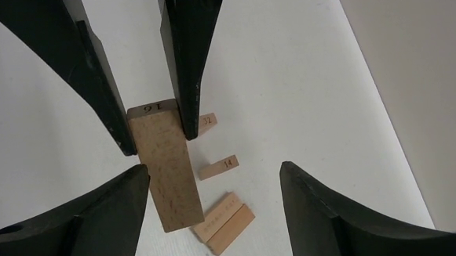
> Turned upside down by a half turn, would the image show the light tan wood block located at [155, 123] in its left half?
no
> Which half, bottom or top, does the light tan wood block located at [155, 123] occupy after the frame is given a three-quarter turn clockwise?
bottom
